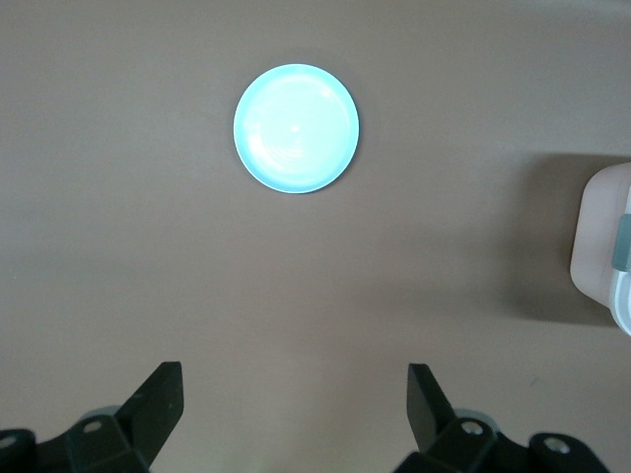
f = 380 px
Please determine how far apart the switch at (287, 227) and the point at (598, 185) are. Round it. Not in view.
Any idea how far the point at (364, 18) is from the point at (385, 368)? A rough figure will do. 537 mm.
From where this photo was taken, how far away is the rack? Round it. Can't see any rack.
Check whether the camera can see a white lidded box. Yes.
